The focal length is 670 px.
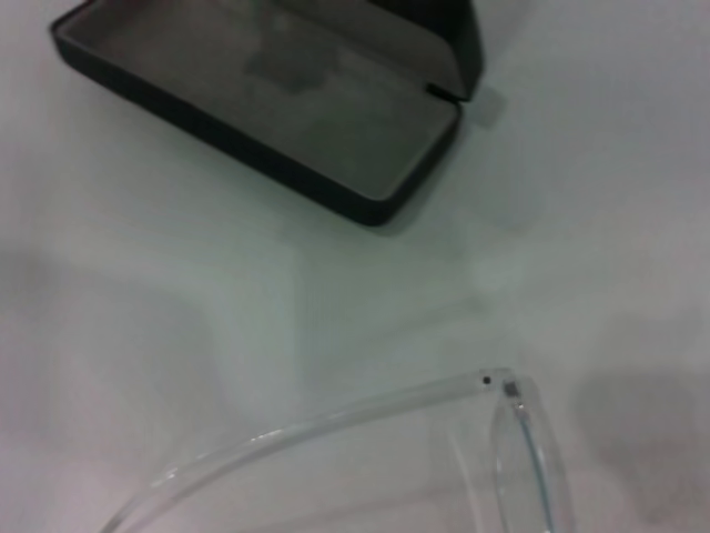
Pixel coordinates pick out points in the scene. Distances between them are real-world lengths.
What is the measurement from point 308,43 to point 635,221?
0.162 m

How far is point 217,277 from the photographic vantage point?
265 millimetres

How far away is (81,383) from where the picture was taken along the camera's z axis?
0.247 m

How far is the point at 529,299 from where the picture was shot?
0.261 metres

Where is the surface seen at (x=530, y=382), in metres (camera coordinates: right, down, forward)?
(0.062, 0.042, 0.249)

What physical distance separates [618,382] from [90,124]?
24.0 centimetres

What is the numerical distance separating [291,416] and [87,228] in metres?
0.114

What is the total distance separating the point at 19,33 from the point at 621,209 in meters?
0.279

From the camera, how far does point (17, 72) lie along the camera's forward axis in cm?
30.4

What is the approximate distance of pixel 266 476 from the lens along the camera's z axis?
9.30 inches

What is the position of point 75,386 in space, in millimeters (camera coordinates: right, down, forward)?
(-104, 43, 247)

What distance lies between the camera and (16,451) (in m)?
0.239

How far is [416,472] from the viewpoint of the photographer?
0.237 metres

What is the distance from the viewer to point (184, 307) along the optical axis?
0.259 metres
